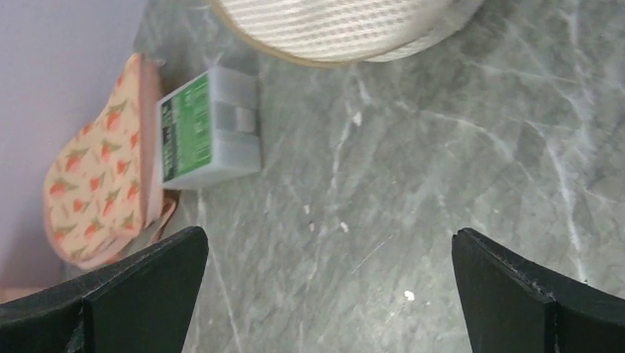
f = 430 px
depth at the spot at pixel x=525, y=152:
212 mm
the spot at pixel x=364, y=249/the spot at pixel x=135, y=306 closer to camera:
The spot at pixel x=135, y=306
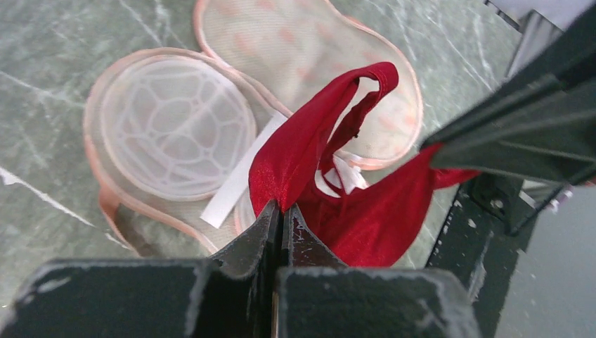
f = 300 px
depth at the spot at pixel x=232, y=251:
85 mm
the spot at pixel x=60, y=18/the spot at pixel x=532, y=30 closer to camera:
The spot at pixel x=60, y=18
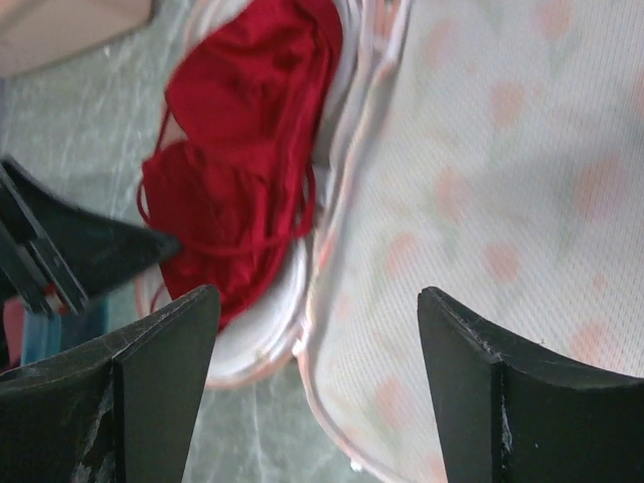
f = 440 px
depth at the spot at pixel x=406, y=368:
254 mm
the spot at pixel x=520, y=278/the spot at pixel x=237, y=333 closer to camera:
The spot at pixel x=520, y=278
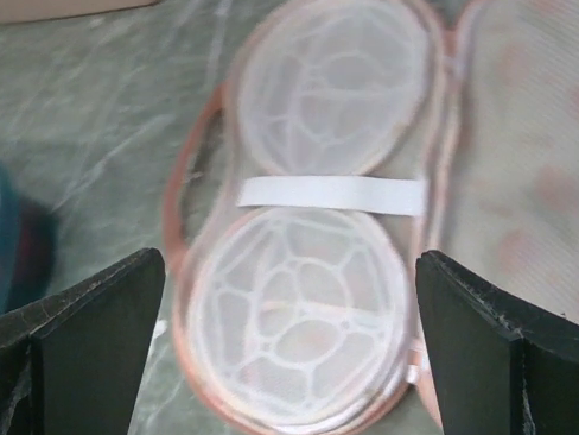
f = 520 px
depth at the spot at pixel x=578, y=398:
60 mm
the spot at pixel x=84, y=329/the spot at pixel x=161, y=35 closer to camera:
The spot at pixel x=84, y=329
